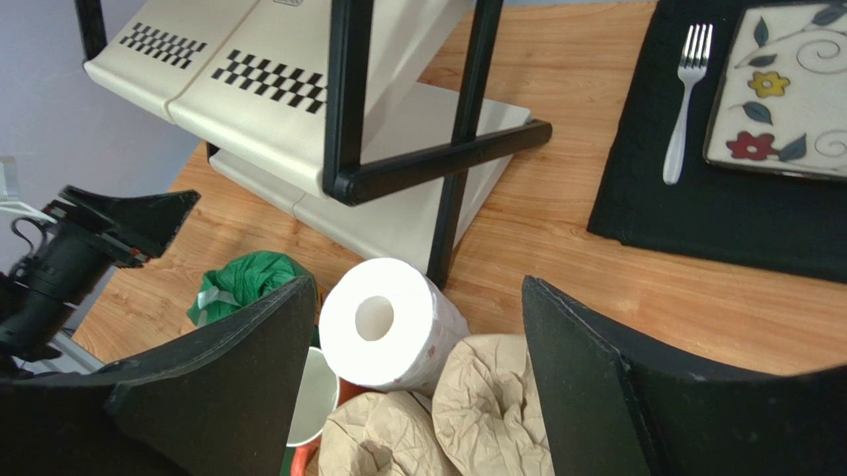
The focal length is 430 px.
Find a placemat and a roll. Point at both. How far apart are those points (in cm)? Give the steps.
Placemat: pixel (759, 220), depth ≈ 37.5 cm
Roll: pixel (392, 326), depth ≈ 34.6 cm
Offset in the image plane ≈ 33.6 cm
Depth offset = 37.5 − 34.6 = 2.9 cm
Total distance = √(offset in the image plane² + depth offset²) = √(33.6² + 2.9²) = 33.7 cm
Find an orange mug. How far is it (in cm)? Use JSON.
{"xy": [319, 394], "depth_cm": 40.8}
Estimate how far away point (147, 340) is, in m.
0.606
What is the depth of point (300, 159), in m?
0.301
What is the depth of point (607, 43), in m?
0.538
